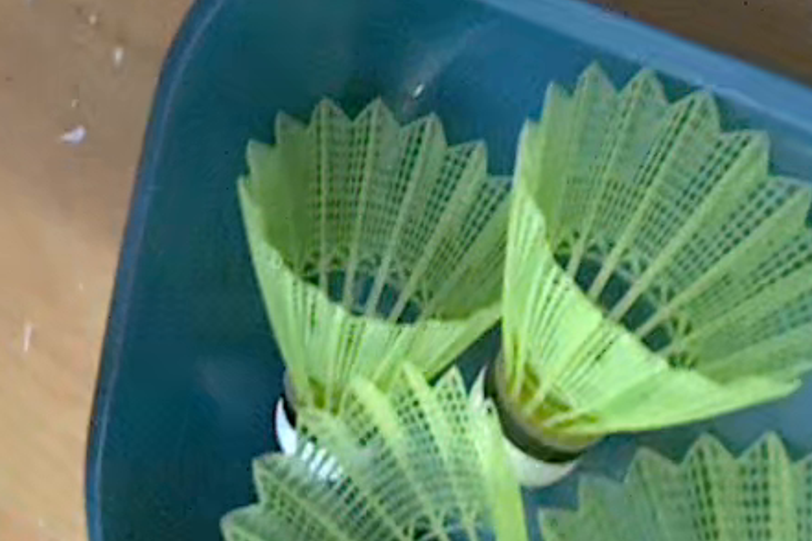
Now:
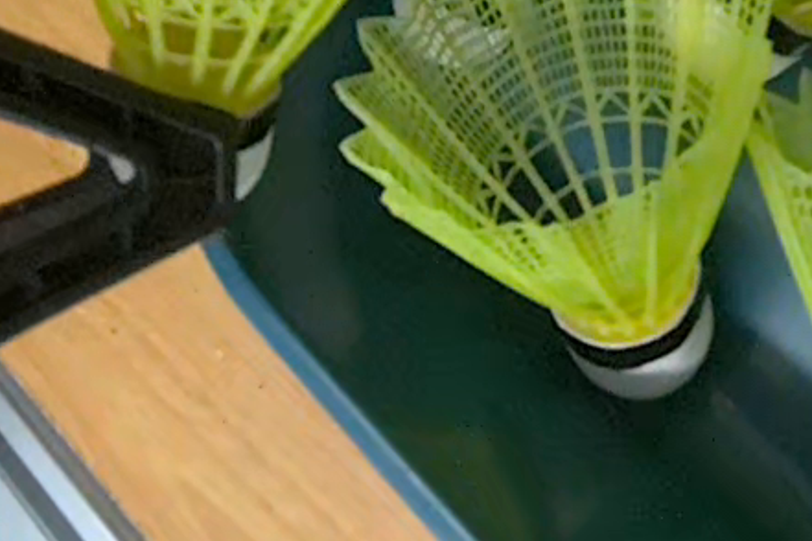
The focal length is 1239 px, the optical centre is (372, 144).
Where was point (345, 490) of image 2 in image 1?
out of view
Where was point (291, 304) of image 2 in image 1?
out of view
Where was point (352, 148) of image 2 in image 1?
out of view
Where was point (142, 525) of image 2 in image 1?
out of view
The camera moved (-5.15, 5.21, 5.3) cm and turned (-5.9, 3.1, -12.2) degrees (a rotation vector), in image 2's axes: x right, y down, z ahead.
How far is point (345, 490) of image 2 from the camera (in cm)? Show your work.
In image 1: out of view, so can't triangulate
Depth ≈ 27.6 cm
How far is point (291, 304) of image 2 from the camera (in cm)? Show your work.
In image 1: out of view, so can't triangulate
Depth ≈ 20.5 cm
